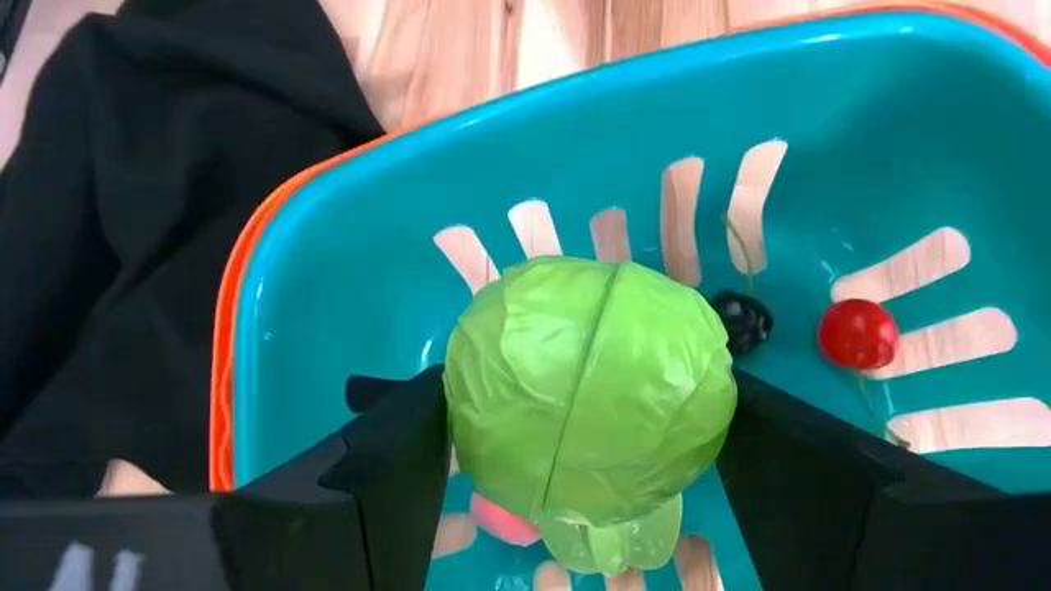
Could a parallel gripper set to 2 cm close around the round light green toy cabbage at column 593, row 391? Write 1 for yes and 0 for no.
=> 0
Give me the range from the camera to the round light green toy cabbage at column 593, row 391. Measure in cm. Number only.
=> 8.0
